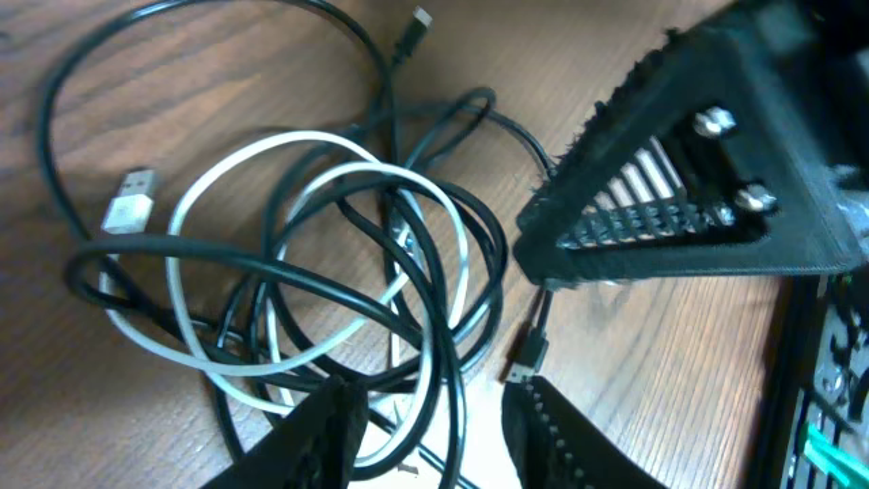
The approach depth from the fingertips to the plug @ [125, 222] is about 8.3 centimeters.
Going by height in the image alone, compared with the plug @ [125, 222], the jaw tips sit lower.
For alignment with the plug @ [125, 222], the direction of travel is left.
